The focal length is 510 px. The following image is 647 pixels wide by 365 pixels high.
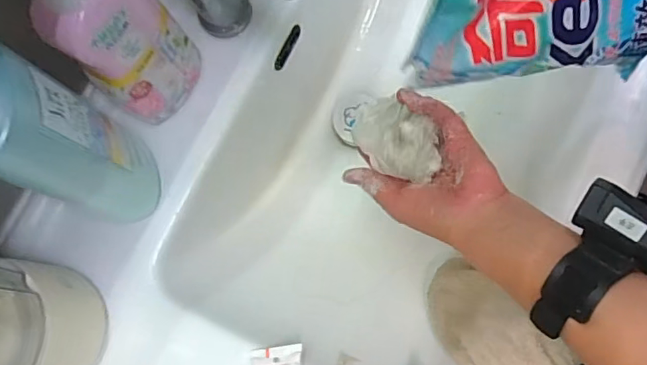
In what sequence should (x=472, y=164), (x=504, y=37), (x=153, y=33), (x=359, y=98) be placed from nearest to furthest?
(x=504, y=37) < (x=472, y=164) < (x=153, y=33) < (x=359, y=98)

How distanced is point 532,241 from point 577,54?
12.5 cm

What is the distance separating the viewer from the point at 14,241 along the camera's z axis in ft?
1.622

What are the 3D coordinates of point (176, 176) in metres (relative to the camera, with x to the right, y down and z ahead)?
(-0.137, -0.004, 0.515)

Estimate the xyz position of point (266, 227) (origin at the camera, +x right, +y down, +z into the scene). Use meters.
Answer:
(-0.063, 0.052, 0.601)

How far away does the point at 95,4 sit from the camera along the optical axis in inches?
16.21

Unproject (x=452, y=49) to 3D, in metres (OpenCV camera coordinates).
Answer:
(0.078, -0.078, 0.309)

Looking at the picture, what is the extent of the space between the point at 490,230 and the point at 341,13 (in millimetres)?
404

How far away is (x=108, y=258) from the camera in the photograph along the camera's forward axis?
0.504 meters

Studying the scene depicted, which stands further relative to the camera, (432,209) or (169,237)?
(169,237)

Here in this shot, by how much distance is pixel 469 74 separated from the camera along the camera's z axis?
1.068 ft

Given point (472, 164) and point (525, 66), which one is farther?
point (472, 164)

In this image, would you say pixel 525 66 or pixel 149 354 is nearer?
pixel 525 66

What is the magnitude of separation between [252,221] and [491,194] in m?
0.302

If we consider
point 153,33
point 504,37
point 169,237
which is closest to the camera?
point 504,37

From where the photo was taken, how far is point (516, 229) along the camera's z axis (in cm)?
35.3

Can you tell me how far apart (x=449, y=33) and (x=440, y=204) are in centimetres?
14.0

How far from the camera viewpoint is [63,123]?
1.241ft

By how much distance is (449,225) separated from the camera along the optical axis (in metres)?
0.386

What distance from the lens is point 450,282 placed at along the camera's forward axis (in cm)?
48.9

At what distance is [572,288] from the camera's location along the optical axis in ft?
1.017

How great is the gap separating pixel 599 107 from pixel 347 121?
0.291 meters

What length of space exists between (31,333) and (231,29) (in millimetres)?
318
